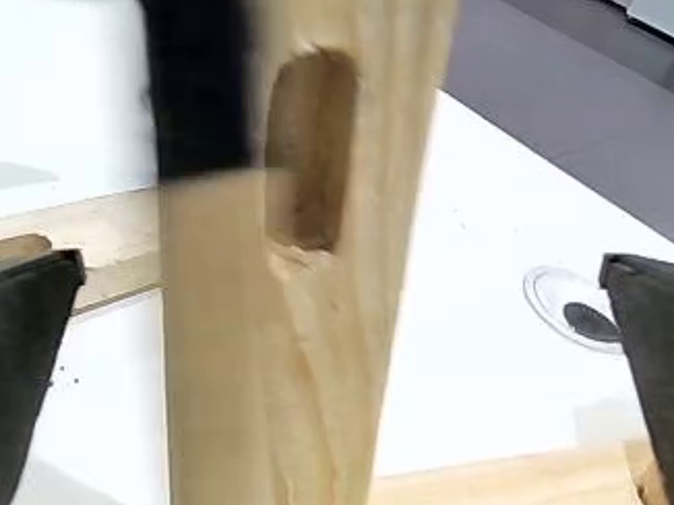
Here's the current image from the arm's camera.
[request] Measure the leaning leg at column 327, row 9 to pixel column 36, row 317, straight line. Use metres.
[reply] It's about 0.054 m.
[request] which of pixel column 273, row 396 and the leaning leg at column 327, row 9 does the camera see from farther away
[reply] The more distant is pixel column 273, row 396.
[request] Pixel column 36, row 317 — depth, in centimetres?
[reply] 8.3 cm.
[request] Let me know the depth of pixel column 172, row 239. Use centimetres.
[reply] 7.3 cm from the camera.
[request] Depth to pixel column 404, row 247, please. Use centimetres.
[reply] That's 9.4 cm.
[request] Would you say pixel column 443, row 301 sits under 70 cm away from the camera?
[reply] yes
